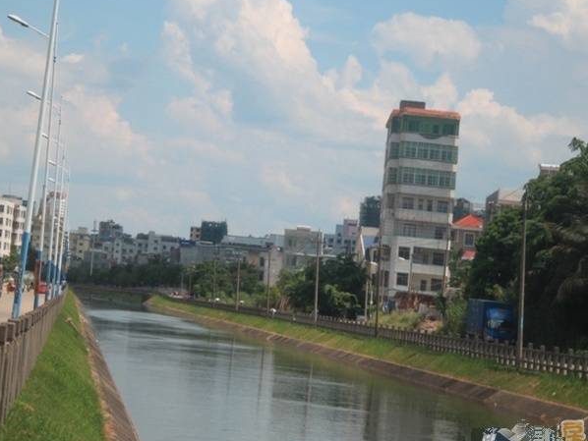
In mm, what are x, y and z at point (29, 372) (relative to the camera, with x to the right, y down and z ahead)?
(-5391, 3113, 23691)

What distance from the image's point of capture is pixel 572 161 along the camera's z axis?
65906 mm

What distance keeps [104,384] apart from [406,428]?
9501 millimetres

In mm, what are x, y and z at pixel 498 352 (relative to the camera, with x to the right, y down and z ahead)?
(9373, 6057, 53983)

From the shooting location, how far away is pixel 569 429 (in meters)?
35.8

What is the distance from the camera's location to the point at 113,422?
25.1 meters

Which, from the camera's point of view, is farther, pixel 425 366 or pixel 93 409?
pixel 425 366

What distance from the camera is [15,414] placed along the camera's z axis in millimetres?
16670

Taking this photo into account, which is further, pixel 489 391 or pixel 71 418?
pixel 489 391

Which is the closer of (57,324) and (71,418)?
(71,418)

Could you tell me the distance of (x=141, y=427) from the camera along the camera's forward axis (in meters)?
30.9

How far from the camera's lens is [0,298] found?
76540 millimetres

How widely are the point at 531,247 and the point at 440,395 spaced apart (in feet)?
45.8

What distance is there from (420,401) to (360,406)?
541 centimetres

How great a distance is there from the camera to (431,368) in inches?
2356

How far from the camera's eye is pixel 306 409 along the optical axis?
40383 mm

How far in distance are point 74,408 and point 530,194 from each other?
1998 inches

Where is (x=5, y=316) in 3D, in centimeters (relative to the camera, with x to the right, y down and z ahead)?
(-1148, 383, 4612)

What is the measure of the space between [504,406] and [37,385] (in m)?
27.2

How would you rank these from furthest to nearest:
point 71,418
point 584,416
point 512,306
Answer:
point 512,306 → point 584,416 → point 71,418

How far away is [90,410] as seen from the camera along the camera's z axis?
24.1 meters

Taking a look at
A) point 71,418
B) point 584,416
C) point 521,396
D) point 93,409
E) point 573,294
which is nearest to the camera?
point 71,418

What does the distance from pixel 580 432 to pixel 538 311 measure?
90.7 feet
